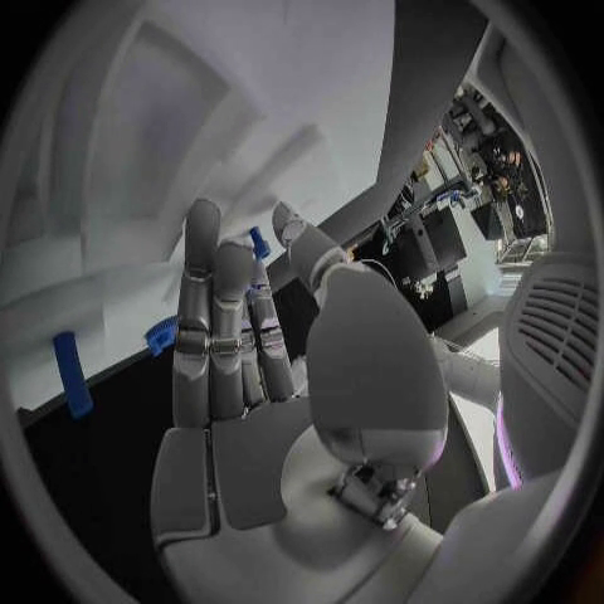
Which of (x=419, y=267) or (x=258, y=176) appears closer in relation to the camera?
(x=258, y=176)

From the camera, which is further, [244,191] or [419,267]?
[419,267]

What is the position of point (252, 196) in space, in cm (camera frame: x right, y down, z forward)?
(-2.7, -5.2, 9.5)

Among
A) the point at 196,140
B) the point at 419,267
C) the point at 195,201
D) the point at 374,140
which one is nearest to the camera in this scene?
the point at 196,140

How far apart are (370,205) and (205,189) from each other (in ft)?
1.074

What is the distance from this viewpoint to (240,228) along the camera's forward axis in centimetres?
11.8

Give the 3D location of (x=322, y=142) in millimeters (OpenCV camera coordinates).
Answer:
(15, -76, 84)

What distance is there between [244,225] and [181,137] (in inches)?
3.07

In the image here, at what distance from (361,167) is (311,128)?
93mm

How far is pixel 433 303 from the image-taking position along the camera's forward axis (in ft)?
8.160

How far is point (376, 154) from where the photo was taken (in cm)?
12.4

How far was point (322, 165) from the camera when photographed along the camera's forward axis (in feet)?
0.345

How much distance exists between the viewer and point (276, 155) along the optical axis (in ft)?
0.249

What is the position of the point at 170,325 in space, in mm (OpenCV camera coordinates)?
(-164, 25, 183)

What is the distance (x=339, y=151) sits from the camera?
9.9cm

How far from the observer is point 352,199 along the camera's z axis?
22.1 cm

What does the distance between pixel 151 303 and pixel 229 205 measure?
11.1 cm

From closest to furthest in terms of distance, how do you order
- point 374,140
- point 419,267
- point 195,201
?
point 195,201
point 374,140
point 419,267

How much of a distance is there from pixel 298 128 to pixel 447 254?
1.251 metres

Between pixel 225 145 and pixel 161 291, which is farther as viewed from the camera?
pixel 161 291

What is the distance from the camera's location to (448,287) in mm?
2334

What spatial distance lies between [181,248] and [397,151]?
0.732 ft

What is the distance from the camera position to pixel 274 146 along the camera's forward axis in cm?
7.0
